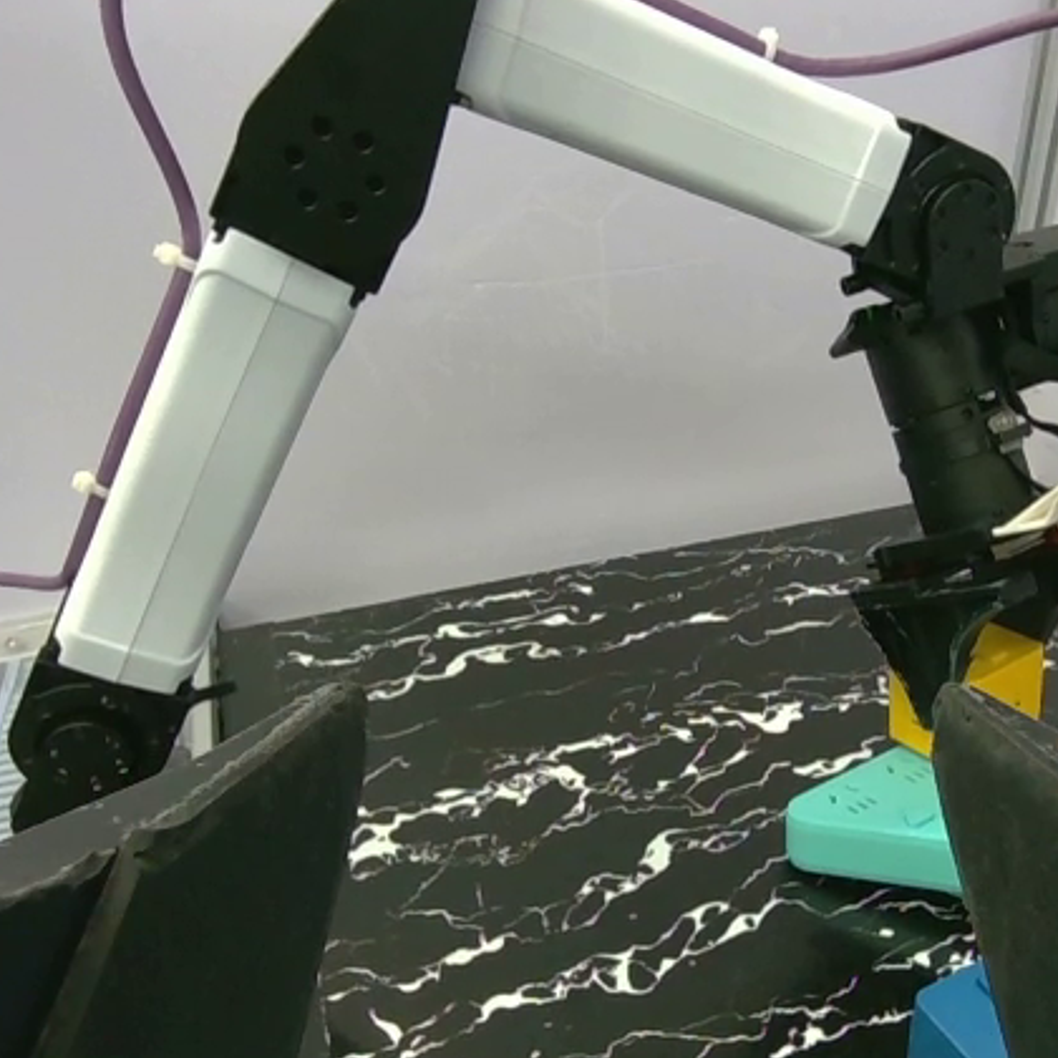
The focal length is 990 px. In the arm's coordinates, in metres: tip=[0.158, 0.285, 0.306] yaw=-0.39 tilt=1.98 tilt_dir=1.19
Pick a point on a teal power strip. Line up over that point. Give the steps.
Teal power strip: pixel (867, 824)
Where the gripper would land: below the image
Offset right in the image ≈ 0.105 m
Offset up in the image ≈ 0.257 m
Image right, in the arm's axes = (cos(yaw), sin(yaw)) = (cos(-0.39), sin(-0.39)) = (0.925, -0.380)
Image up, in the arm's axes = (-sin(yaw), cos(yaw)) = (0.380, 0.925)
Move = offset right · image right + offset up · image up = 0.105 · (0.925, -0.380) + 0.257 · (0.380, 0.925) = (0.195, 0.198) m
New position = tip + move = (0.158, 0.285) + (0.195, 0.198) = (0.353, 0.483) m
Length of the move = √(0.195² + 0.198²) = 0.278 m
Already lined up (within 0.02 m)? 0.278 ≥ 0.02, so no
